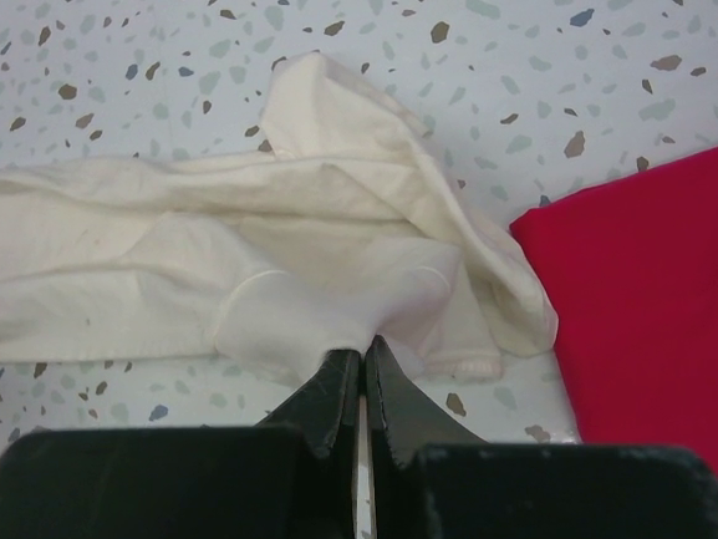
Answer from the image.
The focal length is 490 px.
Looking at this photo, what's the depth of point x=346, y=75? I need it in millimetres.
approx. 384 millimeters
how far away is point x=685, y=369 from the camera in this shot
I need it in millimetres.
approx. 304 millimeters
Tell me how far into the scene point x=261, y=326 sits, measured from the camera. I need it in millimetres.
approx. 217 millimeters
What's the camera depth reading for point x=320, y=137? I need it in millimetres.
approx. 375 millimeters
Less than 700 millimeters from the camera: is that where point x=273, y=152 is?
yes
